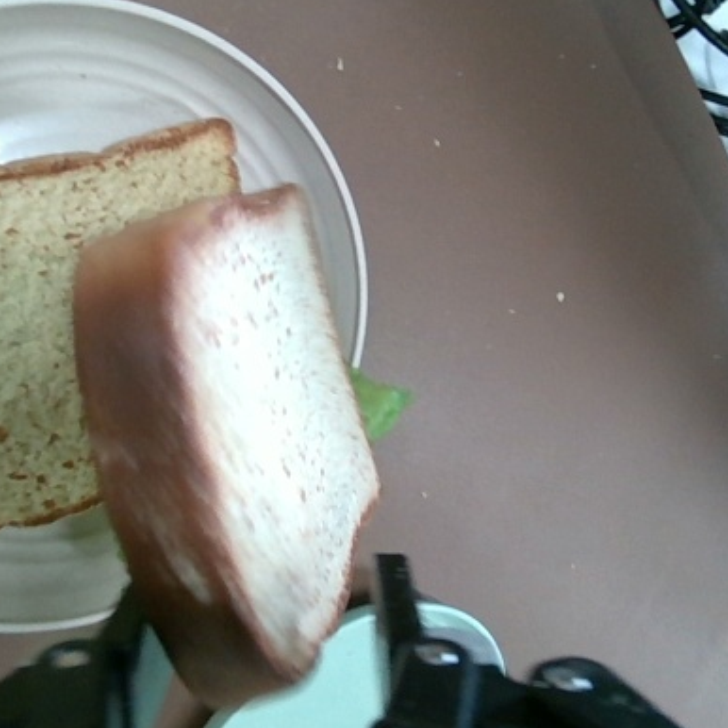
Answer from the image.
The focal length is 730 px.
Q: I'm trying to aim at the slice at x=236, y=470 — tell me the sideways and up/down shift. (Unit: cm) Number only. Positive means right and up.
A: [-0.5, 3.7]
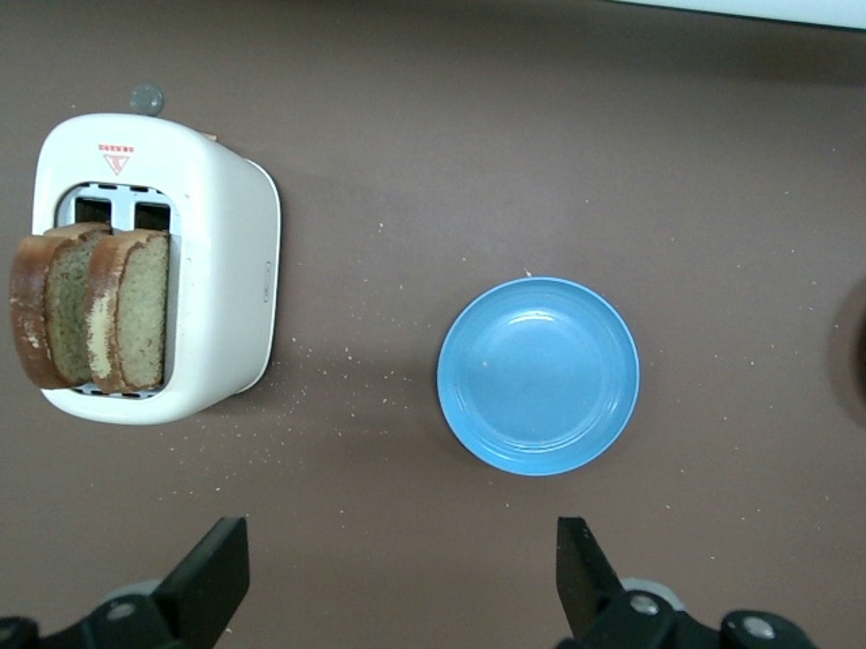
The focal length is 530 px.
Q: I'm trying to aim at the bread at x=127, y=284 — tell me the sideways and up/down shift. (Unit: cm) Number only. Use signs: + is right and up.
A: [-17.7, 7.6]
